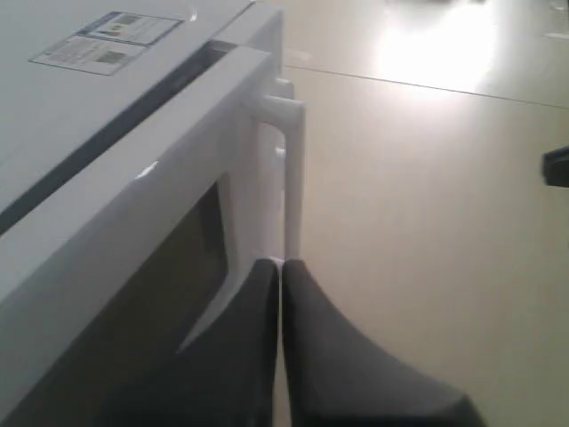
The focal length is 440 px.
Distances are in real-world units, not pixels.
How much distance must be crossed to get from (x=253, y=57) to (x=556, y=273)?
1.285ft

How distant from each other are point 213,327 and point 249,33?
0.912 feet

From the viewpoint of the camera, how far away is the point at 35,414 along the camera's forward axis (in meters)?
0.205

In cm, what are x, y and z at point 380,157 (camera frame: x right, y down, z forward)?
(13.8, -5.2, 62.0)

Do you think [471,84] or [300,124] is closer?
[300,124]

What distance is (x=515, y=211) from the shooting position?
0.534 m

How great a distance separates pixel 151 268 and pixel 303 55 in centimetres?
68.6

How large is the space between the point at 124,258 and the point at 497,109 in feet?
2.154

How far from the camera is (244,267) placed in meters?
0.395

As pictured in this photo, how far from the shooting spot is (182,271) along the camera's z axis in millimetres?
305

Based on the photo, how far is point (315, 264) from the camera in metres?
0.484

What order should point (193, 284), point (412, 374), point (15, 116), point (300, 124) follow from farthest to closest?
point (193, 284), point (300, 124), point (15, 116), point (412, 374)

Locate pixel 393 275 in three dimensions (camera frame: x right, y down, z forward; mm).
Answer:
(119, 88, 471)

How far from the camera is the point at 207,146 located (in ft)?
0.872

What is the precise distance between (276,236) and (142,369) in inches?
7.80

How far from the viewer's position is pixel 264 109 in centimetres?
29.8

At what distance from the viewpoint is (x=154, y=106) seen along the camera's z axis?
26.8 cm

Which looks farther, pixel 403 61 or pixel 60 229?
pixel 403 61

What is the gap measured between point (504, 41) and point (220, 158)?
80.9cm

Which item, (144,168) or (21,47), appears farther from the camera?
(21,47)

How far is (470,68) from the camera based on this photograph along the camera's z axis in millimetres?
800

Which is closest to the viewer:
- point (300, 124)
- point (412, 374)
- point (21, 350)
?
point (412, 374)

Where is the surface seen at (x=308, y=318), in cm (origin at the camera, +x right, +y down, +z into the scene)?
(0.5, 2.3, 8.3)
